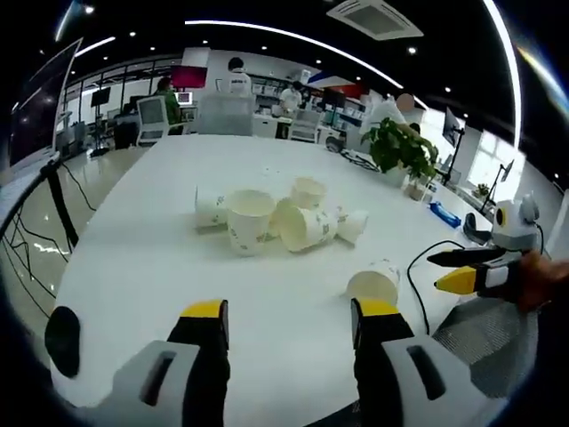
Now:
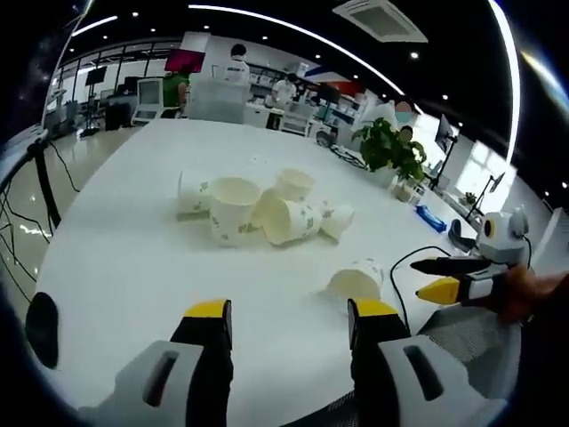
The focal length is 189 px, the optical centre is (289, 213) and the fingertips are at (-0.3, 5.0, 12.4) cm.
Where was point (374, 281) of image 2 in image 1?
[391, 281]
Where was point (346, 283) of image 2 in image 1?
[363, 284]
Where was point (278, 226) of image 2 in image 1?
[295, 234]
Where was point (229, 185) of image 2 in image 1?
[244, 197]
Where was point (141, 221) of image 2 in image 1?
[160, 236]
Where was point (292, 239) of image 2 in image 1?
[309, 246]
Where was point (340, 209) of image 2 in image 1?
[354, 214]
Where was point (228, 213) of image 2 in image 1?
[245, 225]
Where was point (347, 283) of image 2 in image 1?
[364, 284]
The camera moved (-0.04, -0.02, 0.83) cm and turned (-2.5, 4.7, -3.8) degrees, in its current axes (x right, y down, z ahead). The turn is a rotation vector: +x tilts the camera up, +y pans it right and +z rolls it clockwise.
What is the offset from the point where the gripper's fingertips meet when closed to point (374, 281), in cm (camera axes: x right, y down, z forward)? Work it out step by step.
In image 1: (391, 281)
Lens distortion: too large to triangulate
Depth by eye ≈ 20.0 cm
Right of the camera ≈ 10.3 cm
Down from the camera ≈ 8.2 cm
Offset = (right, down, depth) - fingertips = (10.3, 8.2, 20.0) - (-0.3, 5.0, 12.4) = (10.6, 3.2, 7.6) cm
Between the fingers? no
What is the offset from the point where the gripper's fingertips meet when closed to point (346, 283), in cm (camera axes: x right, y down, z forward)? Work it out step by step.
In image 1: (363, 284)
Lens distortion: too large to triangulate
Depth by eye ≈ 22.0 cm
Right of the camera ≈ 7.3 cm
Down from the camera ≈ 8.8 cm
Offset = (right, down, depth) - fingertips = (7.3, 8.8, 22.0) - (-0.3, 5.0, 12.4) = (7.6, 3.8, 9.6) cm
Between the fingers? no
